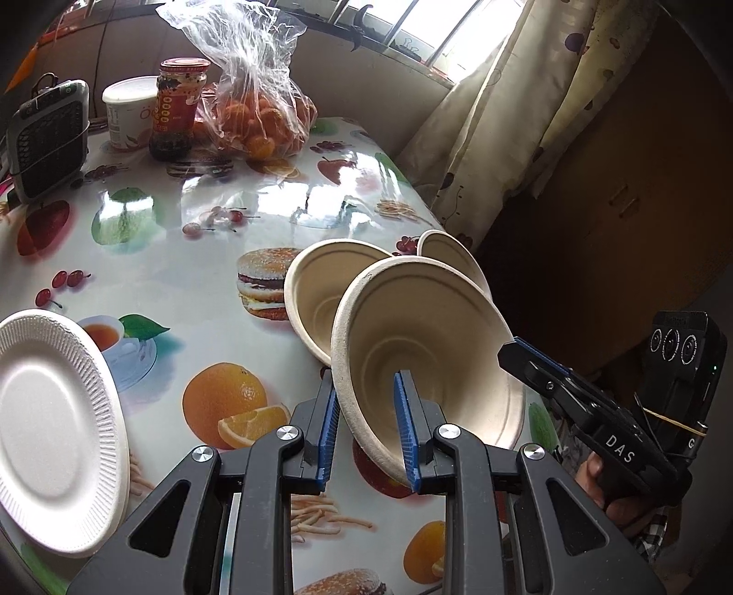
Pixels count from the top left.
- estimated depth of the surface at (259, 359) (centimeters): 20.8
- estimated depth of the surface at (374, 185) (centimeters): 42.4
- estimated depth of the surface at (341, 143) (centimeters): 46.5
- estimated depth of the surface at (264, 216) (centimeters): 29.2
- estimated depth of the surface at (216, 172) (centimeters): 29.3
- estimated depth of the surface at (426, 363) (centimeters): 18.5
